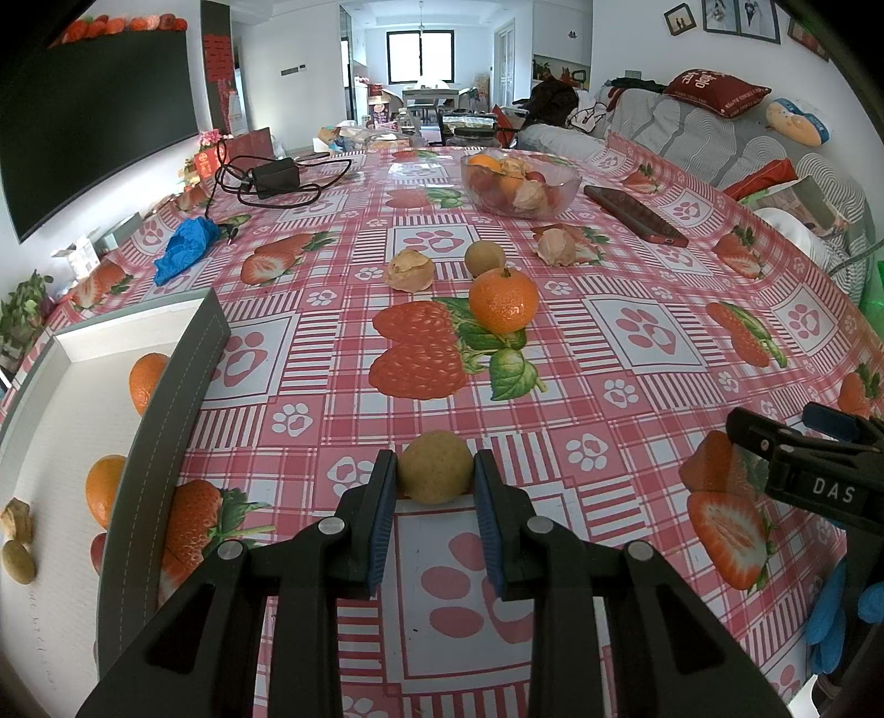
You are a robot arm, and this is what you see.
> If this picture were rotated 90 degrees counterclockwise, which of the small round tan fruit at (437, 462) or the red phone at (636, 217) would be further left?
The red phone.
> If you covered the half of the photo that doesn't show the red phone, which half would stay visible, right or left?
Right.
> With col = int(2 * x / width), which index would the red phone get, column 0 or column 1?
Column 1.
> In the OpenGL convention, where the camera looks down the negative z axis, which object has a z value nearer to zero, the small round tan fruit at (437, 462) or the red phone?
The small round tan fruit.
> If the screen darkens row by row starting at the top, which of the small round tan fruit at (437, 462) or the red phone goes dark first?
The red phone.
